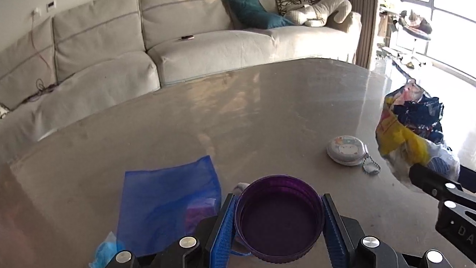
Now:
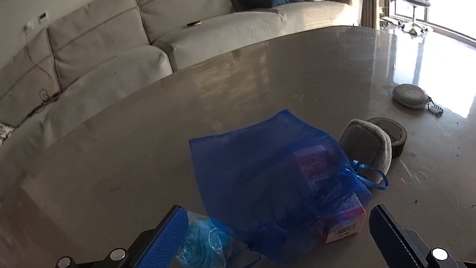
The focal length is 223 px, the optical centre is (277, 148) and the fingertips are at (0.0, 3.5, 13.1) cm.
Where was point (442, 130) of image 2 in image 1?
[368, 193]
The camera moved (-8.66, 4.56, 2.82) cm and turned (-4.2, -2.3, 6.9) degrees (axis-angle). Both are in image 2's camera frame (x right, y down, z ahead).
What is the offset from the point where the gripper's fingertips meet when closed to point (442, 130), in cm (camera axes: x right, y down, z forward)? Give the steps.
In image 1: (368, 193)
Lens distortion: too large to triangulate
Depth by eye ≈ 23.3 cm
Right of the camera ≈ 21.8 cm
Down from the camera ≈ -2.4 cm
From the fingertips = (right, down, depth) − fingertips = (21.8, -2.4, 23.3) − (0.0, 3.5, 13.1) = (21.8, -5.9, 10.2) cm
Is that point where the fingertips would close? no
